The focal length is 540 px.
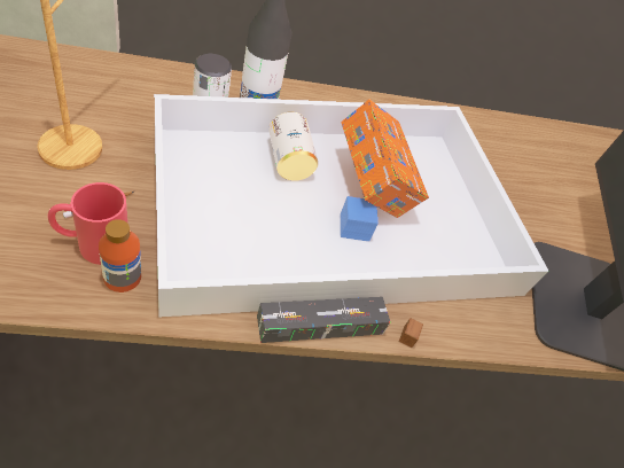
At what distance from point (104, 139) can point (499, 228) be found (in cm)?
71.9

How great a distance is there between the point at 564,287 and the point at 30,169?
0.92 metres

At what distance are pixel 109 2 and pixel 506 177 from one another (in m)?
1.62

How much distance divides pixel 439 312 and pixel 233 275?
1.089 ft

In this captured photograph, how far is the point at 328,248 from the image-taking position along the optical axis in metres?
0.89

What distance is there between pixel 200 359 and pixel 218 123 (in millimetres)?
707

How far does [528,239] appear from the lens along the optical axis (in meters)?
0.90

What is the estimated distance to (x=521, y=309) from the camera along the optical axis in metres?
0.90

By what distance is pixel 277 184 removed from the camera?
0.95 meters

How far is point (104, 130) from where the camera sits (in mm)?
951

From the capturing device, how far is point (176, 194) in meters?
0.89

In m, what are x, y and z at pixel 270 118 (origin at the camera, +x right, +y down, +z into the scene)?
(-0.080, -0.219, 1.008)

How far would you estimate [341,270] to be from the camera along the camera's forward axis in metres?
0.87

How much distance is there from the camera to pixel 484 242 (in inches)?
38.39

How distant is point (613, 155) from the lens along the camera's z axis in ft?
3.16

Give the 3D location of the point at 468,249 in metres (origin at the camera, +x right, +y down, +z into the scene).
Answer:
(0.275, 0.027, 0.956)

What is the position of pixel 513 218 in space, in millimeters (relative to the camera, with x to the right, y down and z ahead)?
(342, -27, 926)
